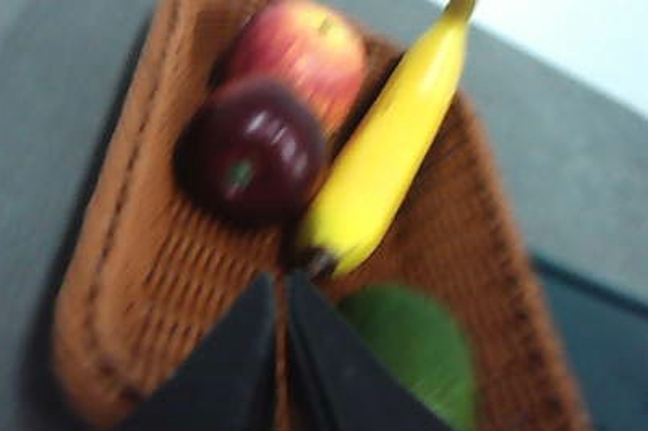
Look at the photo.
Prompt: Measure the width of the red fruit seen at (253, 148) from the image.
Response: 6 cm

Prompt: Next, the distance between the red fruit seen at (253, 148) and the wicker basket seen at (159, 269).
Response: 6 cm

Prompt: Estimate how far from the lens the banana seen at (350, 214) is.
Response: 32 cm

